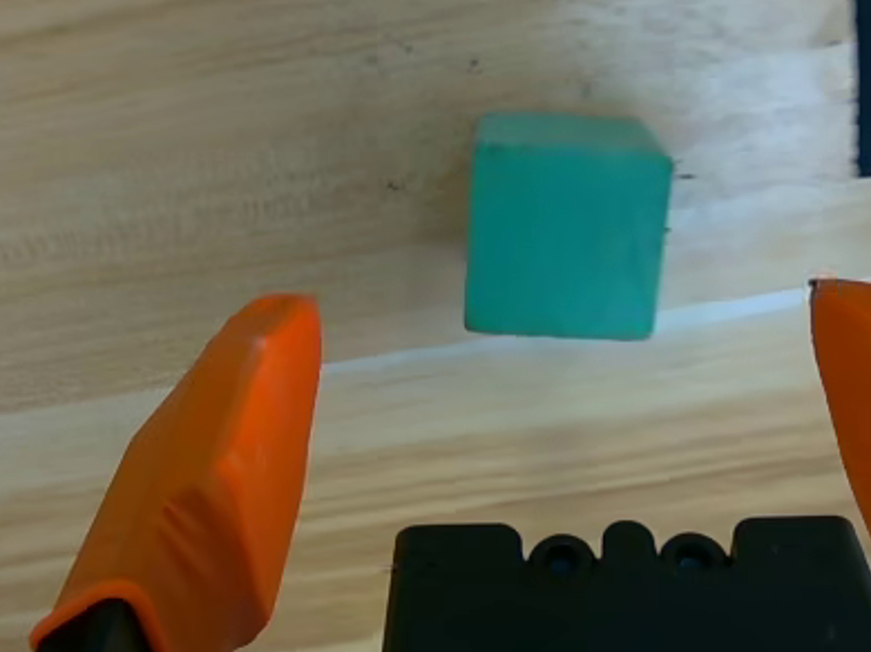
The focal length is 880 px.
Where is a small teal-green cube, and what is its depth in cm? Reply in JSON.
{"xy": [566, 224], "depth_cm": 17.8}
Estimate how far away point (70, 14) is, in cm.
20.3
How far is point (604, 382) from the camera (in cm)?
23.5
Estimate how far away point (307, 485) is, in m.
0.246
